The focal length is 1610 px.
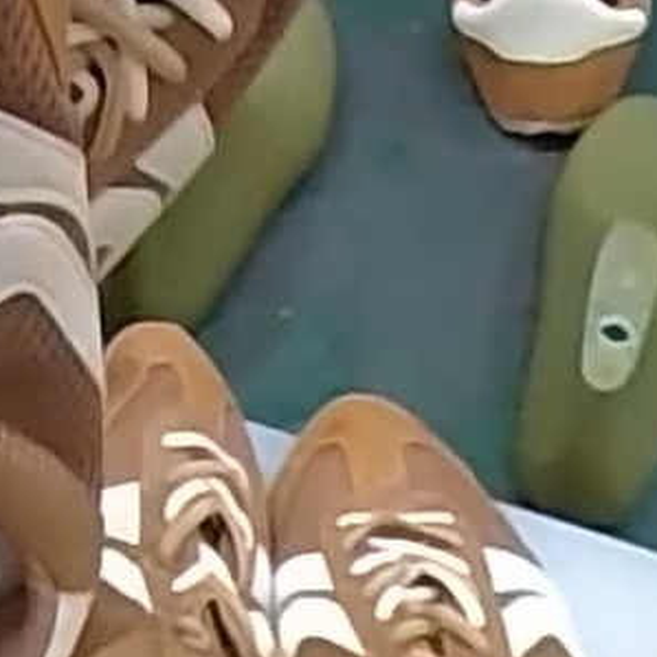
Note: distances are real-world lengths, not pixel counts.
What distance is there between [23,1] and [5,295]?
62 millimetres

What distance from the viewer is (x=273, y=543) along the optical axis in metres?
0.587

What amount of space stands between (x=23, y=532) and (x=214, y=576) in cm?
19.1

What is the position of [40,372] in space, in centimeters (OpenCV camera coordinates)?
(-6.1, 0.9, 33.6)

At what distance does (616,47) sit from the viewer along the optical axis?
0.867 meters

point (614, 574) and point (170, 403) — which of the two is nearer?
point (170, 403)

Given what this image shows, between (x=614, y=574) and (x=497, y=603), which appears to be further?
(x=614, y=574)

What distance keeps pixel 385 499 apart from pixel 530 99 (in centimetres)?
33.2

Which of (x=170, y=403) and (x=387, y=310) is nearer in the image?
(x=170, y=403)

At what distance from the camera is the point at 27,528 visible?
0.352m

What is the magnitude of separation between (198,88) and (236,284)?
1.388 feet

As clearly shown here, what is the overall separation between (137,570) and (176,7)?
0.752ft

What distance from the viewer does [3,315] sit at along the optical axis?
0.325 m

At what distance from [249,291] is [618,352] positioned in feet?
0.643

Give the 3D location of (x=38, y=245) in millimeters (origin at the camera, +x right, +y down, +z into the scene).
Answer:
(-59, -17, 322)

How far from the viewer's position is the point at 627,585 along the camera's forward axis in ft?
2.135

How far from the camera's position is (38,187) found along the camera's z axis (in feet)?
1.035

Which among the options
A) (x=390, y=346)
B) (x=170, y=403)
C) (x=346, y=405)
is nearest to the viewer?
(x=170, y=403)

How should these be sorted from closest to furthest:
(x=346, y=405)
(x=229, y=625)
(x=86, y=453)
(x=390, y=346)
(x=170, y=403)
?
1. (x=86, y=453)
2. (x=229, y=625)
3. (x=170, y=403)
4. (x=346, y=405)
5. (x=390, y=346)

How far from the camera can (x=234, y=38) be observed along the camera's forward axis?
371mm

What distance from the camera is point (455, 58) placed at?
3.036 ft

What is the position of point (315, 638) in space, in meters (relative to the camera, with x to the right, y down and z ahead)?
(-0.005, 0.104, 0.550)

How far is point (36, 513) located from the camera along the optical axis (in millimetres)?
349
